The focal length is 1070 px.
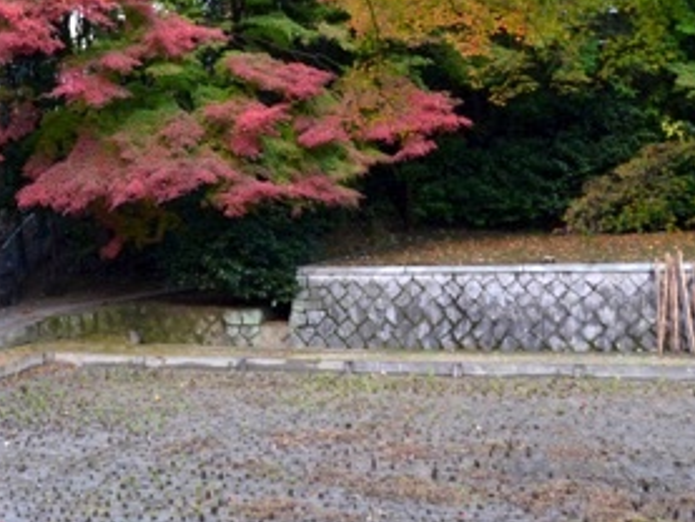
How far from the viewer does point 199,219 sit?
1782 cm

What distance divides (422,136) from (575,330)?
420 cm

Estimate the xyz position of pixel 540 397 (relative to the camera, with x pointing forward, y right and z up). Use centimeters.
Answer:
(1266, 214, -152)

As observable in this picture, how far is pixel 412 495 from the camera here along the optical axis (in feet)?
27.4

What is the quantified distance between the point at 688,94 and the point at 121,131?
36.0 ft

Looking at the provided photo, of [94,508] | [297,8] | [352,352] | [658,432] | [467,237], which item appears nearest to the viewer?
[94,508]

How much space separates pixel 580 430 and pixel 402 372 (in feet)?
12.9

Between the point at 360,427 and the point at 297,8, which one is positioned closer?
the point at 360,427

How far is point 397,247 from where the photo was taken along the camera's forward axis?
21.4 meters

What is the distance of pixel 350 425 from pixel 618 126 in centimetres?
1289

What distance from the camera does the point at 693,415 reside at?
11486mm

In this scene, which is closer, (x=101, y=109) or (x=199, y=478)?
(x=199, y=478)

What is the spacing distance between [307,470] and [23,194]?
26.6 feet

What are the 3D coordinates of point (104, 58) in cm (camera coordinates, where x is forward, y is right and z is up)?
(1501, -351, 292)

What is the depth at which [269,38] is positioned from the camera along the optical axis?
17.8m

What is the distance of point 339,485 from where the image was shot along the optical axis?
8659 millimetres

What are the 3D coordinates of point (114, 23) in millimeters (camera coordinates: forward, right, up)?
(15667, -3518, 3589)

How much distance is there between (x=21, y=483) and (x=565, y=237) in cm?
1400

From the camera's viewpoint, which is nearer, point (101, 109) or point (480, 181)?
point (101, 109)

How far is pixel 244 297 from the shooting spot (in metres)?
17.8

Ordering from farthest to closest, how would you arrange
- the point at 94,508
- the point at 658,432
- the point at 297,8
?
the point at 297,8, the point at 658,432, the point at 94,508

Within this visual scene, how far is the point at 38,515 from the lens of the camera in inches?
309

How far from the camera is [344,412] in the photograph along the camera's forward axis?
38.7ft
